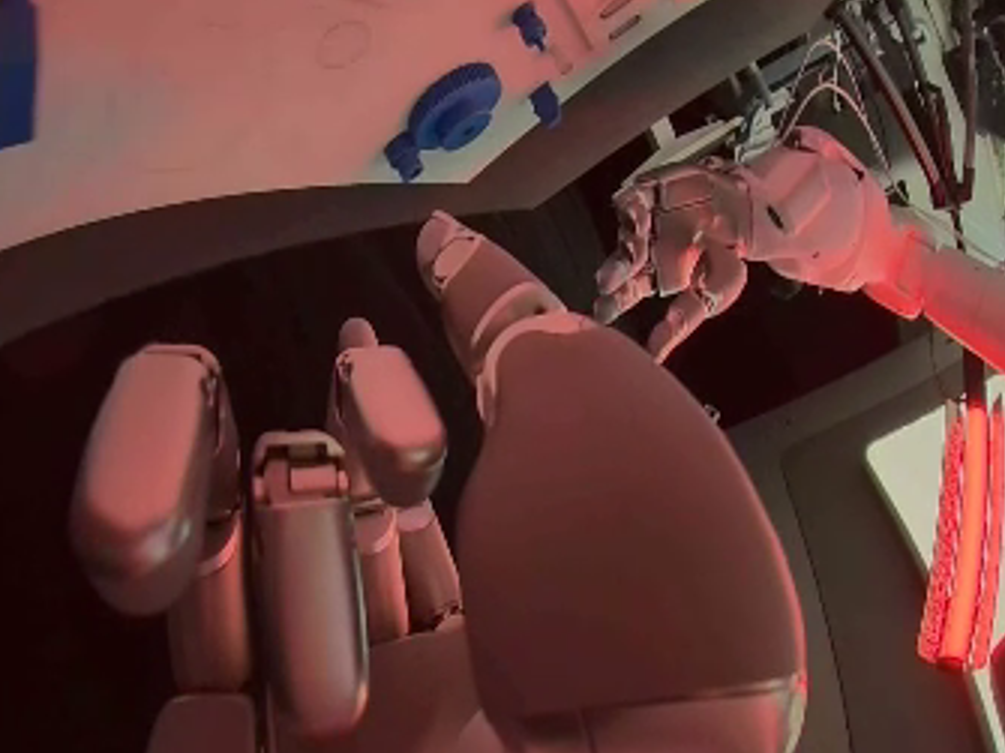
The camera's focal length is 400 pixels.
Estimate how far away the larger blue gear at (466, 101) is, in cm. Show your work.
Physical size ~ 5.9 cm
Opposite edges: (414, 141), (498, 78)
Apparent size = sqrt((498 - 414)**2 + (141 - 78)**2) = 105 px
Distance = focal length * physical size / apparent size = 400 * 5.9 / 105 = 22.5 cm
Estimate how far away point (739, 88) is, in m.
1.100
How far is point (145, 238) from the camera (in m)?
0.161
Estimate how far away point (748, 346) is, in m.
2.330
